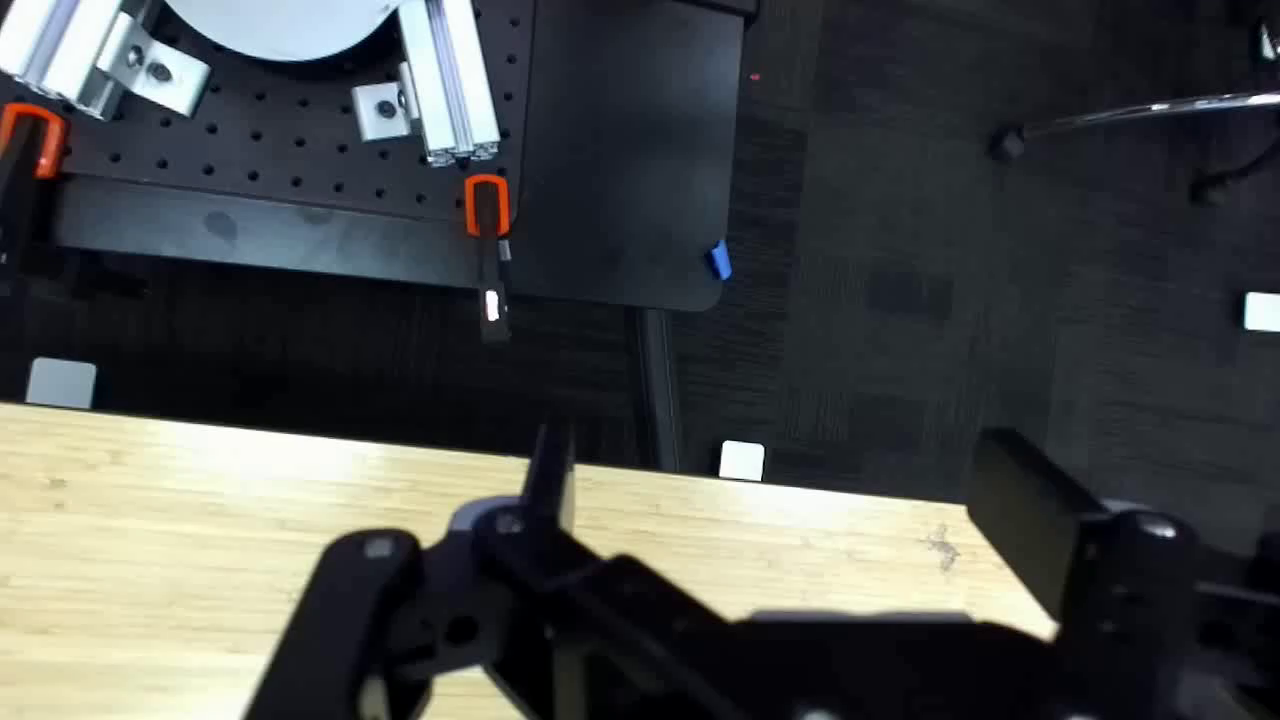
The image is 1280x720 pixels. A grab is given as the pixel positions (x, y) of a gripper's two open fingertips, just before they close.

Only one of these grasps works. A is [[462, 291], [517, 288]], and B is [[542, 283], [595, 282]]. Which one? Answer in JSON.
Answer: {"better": "A", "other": "misses"}

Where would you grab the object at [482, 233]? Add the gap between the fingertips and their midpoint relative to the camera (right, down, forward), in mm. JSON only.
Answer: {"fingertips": [[461, 259], [514, 261]], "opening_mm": 35, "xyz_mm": [-103, -70, 498]}

